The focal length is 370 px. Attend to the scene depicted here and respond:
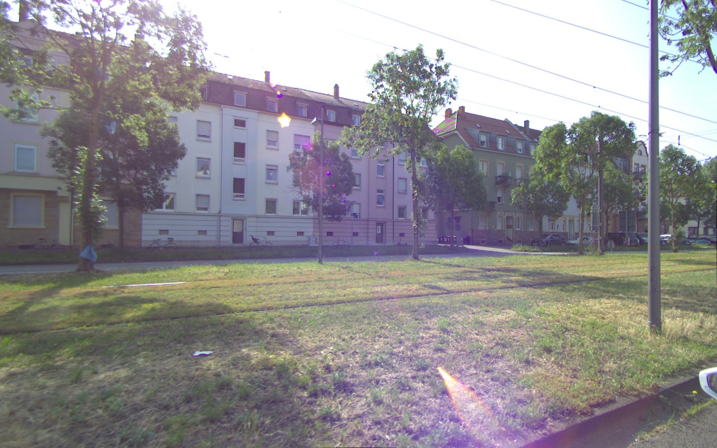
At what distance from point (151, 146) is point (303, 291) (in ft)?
55.0

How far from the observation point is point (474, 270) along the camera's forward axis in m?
12.1

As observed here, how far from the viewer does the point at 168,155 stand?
896 inches

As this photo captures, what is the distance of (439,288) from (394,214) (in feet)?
110

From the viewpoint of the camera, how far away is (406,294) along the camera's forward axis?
295 inches

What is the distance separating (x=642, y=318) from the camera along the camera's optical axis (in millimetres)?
5532

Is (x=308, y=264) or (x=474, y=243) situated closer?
(x=308, y=264)

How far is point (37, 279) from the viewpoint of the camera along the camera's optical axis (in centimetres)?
961

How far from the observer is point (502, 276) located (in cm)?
1022

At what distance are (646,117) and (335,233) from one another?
33.9 meters

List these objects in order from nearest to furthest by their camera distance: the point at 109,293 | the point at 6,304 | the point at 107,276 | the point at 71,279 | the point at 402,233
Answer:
the point at 6,304 → the point at 109,293 → the point at 71,279 → the point at 107,276 → the point at 402,233

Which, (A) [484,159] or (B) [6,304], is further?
(A) [484,159]

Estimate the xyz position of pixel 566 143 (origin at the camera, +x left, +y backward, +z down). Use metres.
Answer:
(-12.31, -22.08, -4.83)

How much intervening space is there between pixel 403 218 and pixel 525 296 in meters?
35.2

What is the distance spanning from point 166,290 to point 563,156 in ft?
73.2

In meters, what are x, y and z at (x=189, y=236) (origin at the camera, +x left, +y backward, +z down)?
(14.70, -31.38, 0.84)

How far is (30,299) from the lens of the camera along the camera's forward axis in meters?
6.78

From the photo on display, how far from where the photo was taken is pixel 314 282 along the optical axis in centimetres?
936

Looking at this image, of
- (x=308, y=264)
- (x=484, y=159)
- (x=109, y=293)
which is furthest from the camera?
(x=484, y=159)

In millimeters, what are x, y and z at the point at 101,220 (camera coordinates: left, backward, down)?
(8154, -11550, -203)

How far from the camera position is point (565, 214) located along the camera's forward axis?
57.3 meters

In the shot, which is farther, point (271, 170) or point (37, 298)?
point (271, 170)

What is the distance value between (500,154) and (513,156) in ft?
8.91
